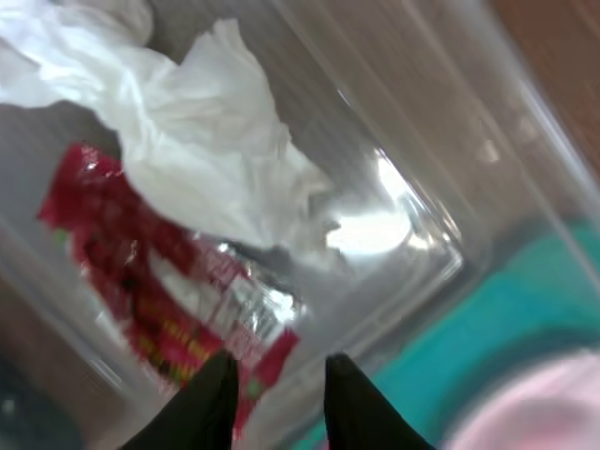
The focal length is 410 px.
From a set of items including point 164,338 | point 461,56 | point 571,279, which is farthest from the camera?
point 571,279

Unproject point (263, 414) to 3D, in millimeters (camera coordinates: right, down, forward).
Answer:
(-20, 102, 216)

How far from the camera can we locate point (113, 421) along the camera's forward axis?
21.3 centimetres

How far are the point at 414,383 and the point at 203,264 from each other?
0.131 meters

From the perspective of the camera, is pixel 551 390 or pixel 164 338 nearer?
pixel 164 338

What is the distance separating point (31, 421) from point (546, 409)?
27.8 centimetres

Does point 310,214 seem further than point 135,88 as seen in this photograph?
Yes

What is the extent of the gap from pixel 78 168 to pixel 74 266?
57 mm

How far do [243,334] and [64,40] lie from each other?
141mm

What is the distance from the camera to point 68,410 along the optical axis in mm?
210

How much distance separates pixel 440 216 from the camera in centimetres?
20.7

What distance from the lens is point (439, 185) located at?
20.5 cm

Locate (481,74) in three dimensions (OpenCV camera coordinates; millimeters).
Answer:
(88, -73, 200)

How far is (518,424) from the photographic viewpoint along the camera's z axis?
224 millimetres

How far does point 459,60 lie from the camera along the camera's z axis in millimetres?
198

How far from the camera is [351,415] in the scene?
66mm

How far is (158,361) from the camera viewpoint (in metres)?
0.173
